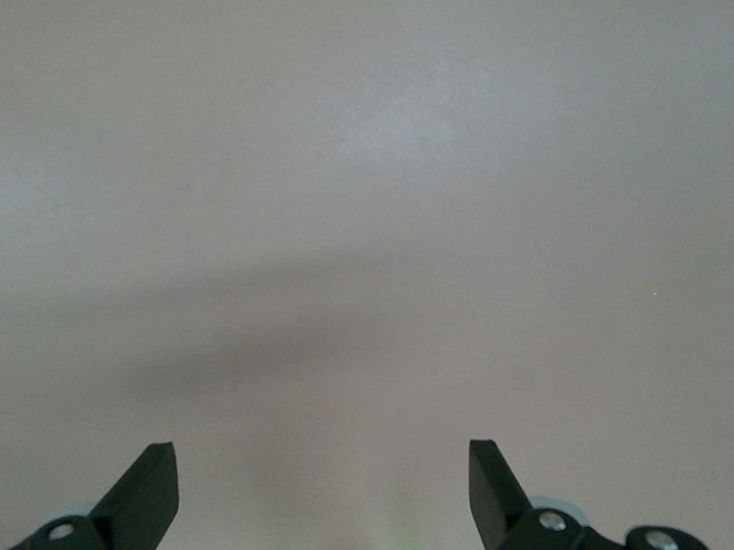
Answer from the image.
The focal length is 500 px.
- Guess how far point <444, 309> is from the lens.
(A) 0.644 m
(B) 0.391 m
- A
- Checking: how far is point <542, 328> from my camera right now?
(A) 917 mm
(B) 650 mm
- B
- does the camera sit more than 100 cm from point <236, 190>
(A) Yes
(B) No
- B
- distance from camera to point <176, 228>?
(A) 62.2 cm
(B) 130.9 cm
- A
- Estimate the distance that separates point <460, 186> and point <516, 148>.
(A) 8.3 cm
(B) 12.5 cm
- A
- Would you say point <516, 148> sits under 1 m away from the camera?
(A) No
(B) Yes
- B
